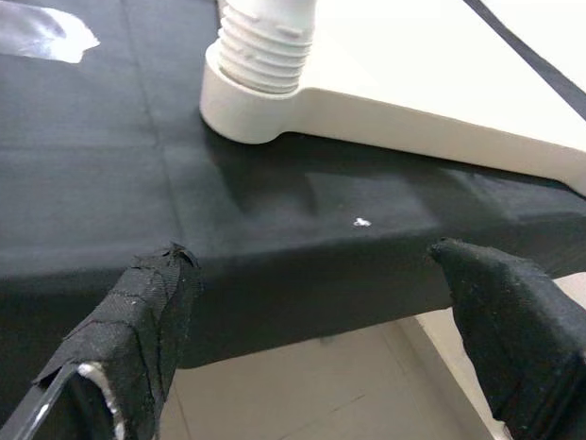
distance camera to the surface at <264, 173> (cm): 23.0
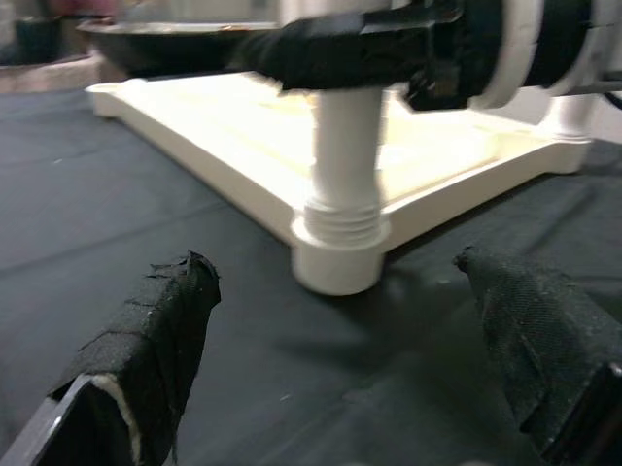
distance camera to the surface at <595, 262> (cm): 27.3
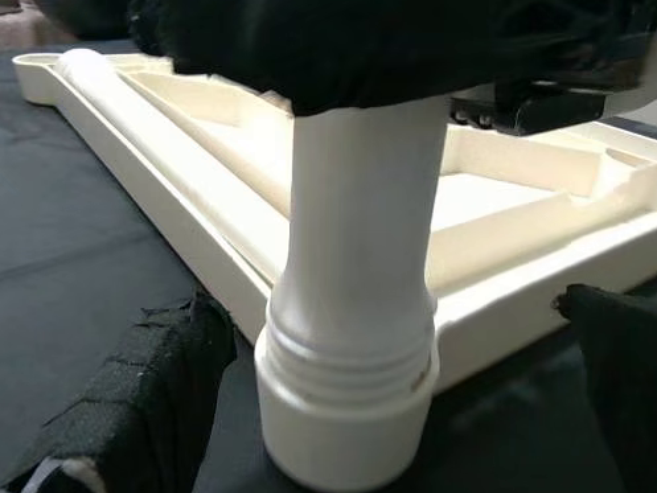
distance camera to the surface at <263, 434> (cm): 16.8
